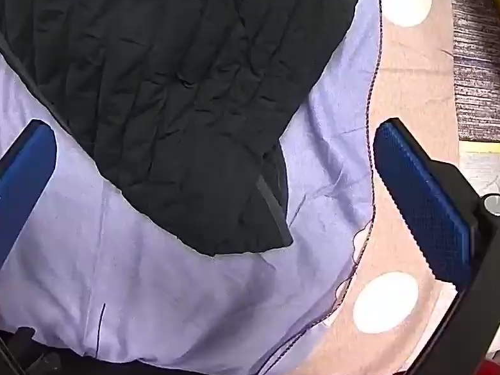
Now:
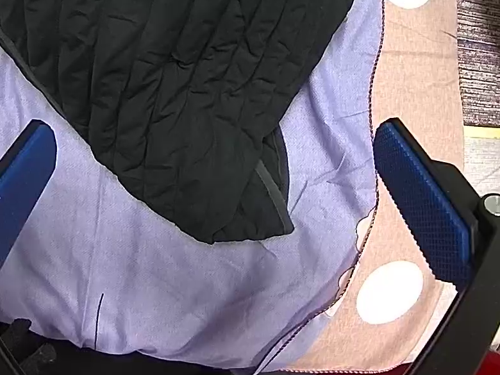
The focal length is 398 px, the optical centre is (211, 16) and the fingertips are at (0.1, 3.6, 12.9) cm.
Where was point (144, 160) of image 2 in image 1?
[148, 175]
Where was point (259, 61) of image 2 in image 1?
[261, 81]
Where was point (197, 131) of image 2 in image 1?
[200, 148]
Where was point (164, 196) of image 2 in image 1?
[167, 209]
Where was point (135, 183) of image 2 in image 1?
[139, 197]
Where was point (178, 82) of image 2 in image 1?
[183, 101]
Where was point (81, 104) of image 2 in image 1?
[87, 121]
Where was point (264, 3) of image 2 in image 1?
[267, 25]
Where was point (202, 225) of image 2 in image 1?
[204, 237]
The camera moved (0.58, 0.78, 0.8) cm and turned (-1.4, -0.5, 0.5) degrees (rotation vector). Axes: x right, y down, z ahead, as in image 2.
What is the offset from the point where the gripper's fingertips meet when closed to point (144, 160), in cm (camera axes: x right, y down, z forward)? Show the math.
In image 1: (148, 175)
Lens distortion: too large to triangulate
Estimated depth ≈ 26.7 cm
Right of the camera ≈ -4.8 cm
Down from the camera ≈ 10.3 cm
From the fingertips = (right, down, depth) − fingertips = (-4.8, 10.3, 26.7) − (0.1, 3.6, 12.9) = (-4.9, 6.7, 13.8) cm
Would the fingertips close on that exact spot? no
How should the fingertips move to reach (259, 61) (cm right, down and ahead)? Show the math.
In image 1: (261, 81)
Lens distortion: too large to triangulate
Estimated depth ≈ 29.0 cm
Right of the camera = (x − centre x) × depth / focal length = (259 − 211) × 29.0 / 398 = 3.5 cm
Down from the camera = (y − centre y) × depth / focal length = (61 − 16) × 29.0 / 398 = 3.3 cm
From the fingertips = (right, down, depth) − fingertips = (3.5, 3.3, 29.0) − (0.1, 3.6, 12.9) = (3.4, -0.3, 16.1) cm
Would the fingertips close on that exact spot? no
